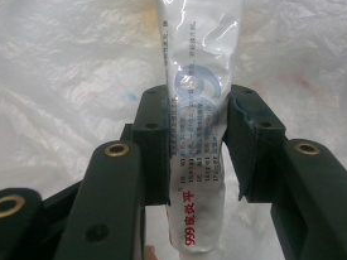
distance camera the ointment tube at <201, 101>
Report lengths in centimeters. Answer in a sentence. From the lens, the ointment tube at <201, 101> is about 8.6 centimetres away.
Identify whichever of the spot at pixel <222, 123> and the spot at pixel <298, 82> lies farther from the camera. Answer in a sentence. Looking at the spot at pixel <222, 123> and the spot at pixel <298, 82>, the one further back is the spot at pixel <298, 82>.
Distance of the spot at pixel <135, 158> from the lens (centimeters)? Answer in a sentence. The picture puts the spot at pixel <135, 158> at a depth of 7.3 centimetres.
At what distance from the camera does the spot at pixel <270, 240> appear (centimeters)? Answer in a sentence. Looking through the camera, the spot at pixel <270, 240> is about 15.7 centimetres away.
